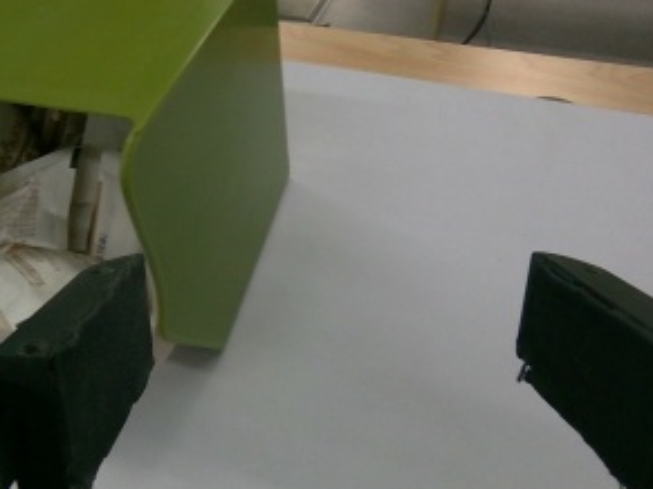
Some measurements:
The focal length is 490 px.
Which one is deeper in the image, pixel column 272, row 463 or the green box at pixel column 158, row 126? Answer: pixel column 272, row 463
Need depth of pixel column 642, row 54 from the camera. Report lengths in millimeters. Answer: 1607 mm
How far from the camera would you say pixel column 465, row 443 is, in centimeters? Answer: 19.8 cm
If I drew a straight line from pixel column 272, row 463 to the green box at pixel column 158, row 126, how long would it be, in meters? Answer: 0.137 m
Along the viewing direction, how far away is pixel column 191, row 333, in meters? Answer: 0.181 m
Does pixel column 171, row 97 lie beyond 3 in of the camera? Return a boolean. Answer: true
